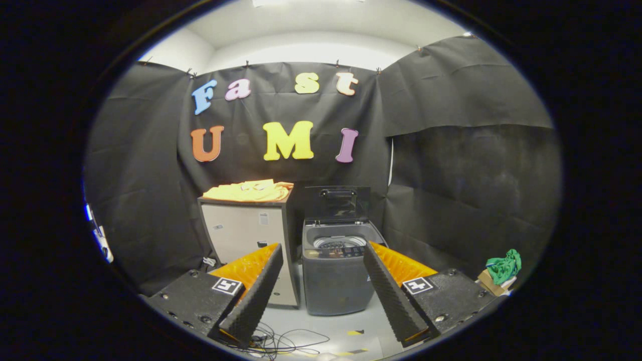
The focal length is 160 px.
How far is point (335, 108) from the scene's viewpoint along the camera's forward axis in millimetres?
1133

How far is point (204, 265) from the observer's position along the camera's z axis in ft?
3.600

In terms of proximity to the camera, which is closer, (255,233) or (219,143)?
(255,233)

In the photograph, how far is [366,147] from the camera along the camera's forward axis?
125.2 cm

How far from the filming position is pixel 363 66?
1.067 meters

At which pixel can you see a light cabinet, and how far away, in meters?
(246, 235), 0.602 meters

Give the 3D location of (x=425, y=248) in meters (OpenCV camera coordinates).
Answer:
(0.678, 0.477, 0.893)

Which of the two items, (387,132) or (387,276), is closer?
(387,276)

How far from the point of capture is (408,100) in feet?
2.775

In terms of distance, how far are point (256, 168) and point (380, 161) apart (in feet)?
3.138

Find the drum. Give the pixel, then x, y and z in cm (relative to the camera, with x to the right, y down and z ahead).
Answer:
(340, 241), at (8.6, 35.6, 88.2)

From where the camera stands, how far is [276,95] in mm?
1038

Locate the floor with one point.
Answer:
(326, 326)

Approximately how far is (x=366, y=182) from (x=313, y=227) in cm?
63.6

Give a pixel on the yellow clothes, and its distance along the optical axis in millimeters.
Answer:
(251, 191), 660 millimeters

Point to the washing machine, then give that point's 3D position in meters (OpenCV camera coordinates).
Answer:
(334, 267), at (0.044, 0.423, 0.666)

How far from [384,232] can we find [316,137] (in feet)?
3.376

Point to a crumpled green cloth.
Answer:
[504,266]

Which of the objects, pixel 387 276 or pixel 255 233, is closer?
pixel 387 276

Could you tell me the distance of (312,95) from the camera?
1.091 metres

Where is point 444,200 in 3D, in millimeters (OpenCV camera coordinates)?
(694, 88, 770)

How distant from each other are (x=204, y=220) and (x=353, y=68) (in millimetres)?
1655

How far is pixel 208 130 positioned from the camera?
39.08 inches
